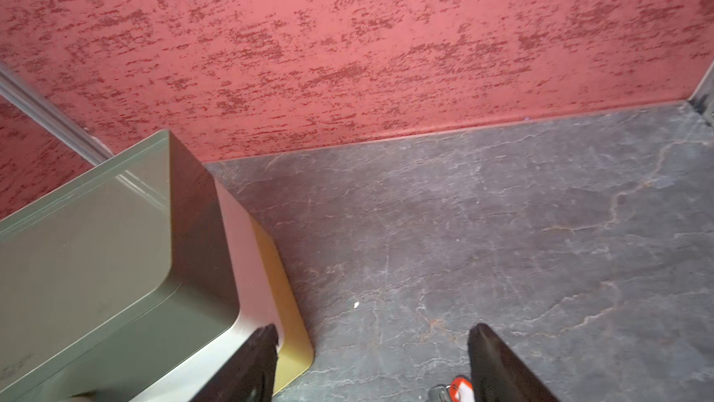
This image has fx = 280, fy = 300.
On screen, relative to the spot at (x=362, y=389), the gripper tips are higher.
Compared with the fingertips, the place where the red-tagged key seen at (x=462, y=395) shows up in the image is lower.
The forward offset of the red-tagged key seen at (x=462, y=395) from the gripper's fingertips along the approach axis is 3.5 inches.
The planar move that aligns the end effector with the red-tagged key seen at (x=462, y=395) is 3.5 inches to the right and 7.7 inches down.
